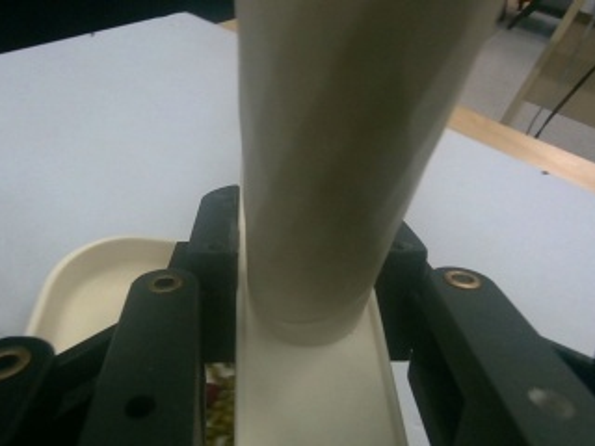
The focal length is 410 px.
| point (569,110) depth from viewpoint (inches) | 49.0 |
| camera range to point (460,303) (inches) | 2.8 |
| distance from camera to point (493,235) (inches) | 10.4 |
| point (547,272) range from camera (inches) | 9.8 |
